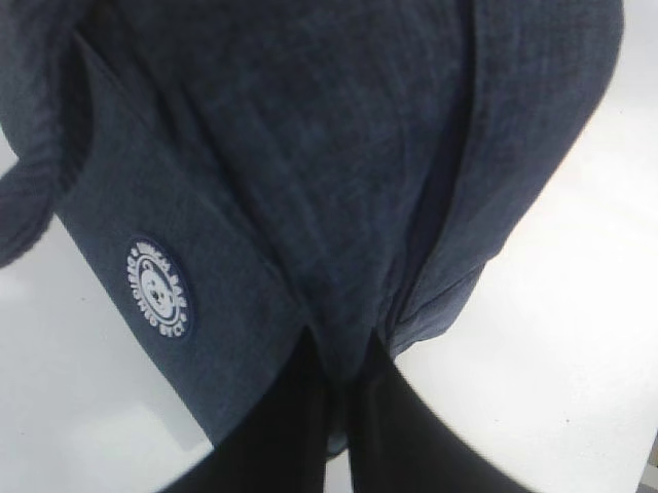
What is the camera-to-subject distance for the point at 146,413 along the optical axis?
10.70 inches

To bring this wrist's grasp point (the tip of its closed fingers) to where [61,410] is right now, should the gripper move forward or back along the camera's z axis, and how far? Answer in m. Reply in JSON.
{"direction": "forward", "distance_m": 0.144}

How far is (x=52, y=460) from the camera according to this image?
25.5 cm

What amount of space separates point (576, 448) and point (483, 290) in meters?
0.102

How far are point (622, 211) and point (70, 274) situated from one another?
1.194 feet

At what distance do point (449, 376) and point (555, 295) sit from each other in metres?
0.092

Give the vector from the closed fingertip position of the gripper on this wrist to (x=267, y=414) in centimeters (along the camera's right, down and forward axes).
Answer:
(-1.2, -0.2, -4.0)

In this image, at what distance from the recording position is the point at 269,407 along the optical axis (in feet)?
0.272

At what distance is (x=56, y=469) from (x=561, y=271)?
31.4cm

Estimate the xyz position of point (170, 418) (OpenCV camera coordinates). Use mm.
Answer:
(-85, 101, 272)

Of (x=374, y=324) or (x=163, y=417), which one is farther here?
(x=163, y=417)

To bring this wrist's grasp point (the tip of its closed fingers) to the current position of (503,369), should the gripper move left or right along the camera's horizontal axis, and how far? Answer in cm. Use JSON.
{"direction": "right", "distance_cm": 10.3}

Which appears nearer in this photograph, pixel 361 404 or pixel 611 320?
pixel 361 404

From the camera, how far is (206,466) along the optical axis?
66 mm

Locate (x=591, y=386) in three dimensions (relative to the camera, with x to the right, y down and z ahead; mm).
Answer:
(159, 95, 309)

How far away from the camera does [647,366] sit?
0.317 metres

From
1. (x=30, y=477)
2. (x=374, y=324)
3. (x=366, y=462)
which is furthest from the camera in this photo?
(x=30, y=477)

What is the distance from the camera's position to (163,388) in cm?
27.8

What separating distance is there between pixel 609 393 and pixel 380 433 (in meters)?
0.293

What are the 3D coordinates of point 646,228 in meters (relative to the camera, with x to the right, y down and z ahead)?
(0.221, -0.001, 0.356)

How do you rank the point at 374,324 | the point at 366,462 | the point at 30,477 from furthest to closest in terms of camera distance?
the point at 30,477
the point at 374,324
the point at 366,462

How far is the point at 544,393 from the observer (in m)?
0.304

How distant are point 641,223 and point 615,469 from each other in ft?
0.543

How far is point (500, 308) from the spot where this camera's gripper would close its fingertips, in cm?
22.7

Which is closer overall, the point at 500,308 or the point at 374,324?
the point at 374,324

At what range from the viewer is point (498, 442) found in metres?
0.290

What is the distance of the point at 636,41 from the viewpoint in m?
0.414
